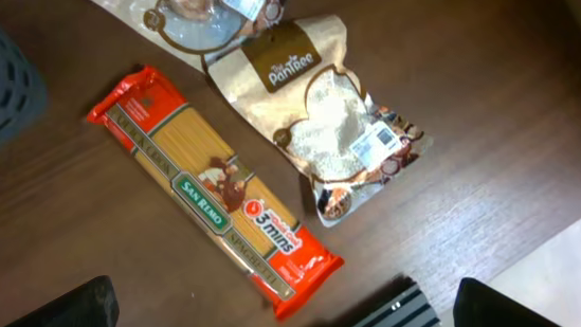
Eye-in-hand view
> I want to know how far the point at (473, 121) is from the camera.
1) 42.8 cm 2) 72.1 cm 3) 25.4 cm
1
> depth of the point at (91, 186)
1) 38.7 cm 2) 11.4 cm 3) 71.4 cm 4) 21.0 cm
1
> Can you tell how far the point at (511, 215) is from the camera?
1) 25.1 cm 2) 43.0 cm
2
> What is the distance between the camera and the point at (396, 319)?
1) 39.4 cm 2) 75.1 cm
1
